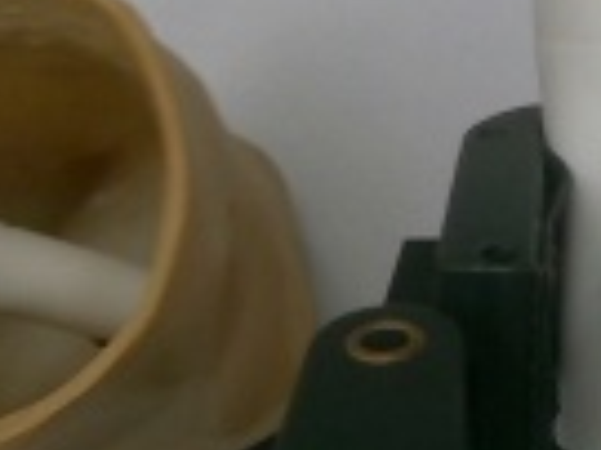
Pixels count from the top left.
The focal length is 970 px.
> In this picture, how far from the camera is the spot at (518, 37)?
The estimated depth of the spot at (518, 37) from the camera is 0.203 m.
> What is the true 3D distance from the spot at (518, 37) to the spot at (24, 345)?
The distance of the spot at (518, 37) from the spot at (24, 345) is about 0.115 m.
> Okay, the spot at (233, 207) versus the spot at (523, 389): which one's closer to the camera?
The spot at (233, 207) and the spot at (523, 389) differ in depth, and the closer of them is the spot at (523, 389).
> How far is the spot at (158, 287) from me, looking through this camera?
The estimated depth of the spot at (158, 287) from the camera is 0.122 m.
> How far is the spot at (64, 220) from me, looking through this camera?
The depth at the spot at (64, 220) is 0.208 m.
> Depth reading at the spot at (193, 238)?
The depth of the spot at (193, 238) is 0.127 m.
